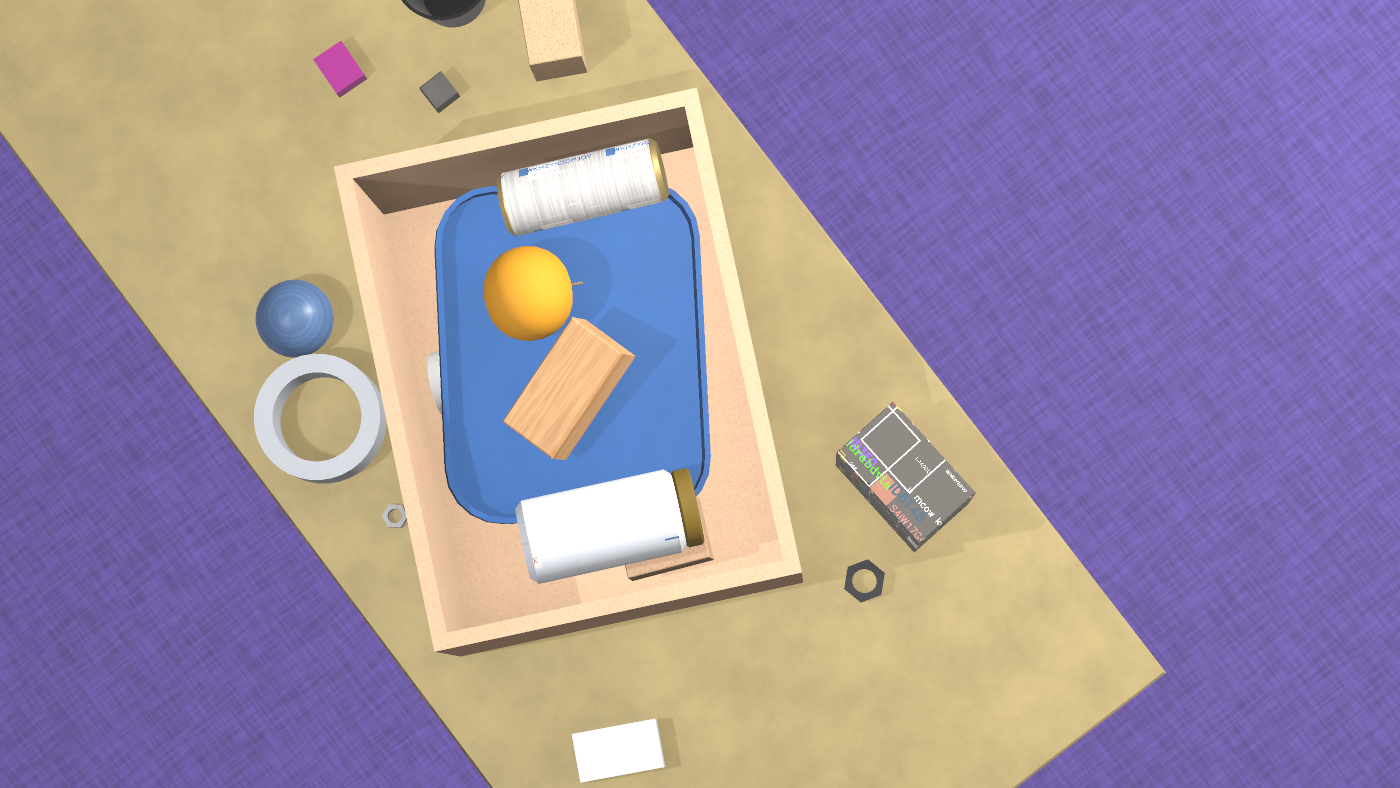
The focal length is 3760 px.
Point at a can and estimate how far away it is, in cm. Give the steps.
Position in the image: (582, 187)
Edges: (500, 206), (663, 168)
Size in pixels = sqrt((663 - 500)^2 + (206 - 168)^2) = 167 px
Physical size ≈ 13.7 cm
Depth = focal length * physical size / size in pixels = 3760 * 13.7 / 167 = 308.5 cm
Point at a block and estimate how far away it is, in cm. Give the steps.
Position in the image: (568, 388)
Edges: (532, 442), (605, 334)
Size in pixels = sqrt((605 - 532)^2 + (442 - 334)^2) = 130 px
Physical size ≈ 10.8 cm
Depth = focal length * physical size / size in pixels = 3760 * 10.8 / 130 = 312.4 cm
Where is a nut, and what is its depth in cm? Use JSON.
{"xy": [876, 572], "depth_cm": 319.5}
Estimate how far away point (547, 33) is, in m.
3.178
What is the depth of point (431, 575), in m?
3.003
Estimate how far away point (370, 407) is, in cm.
319.0
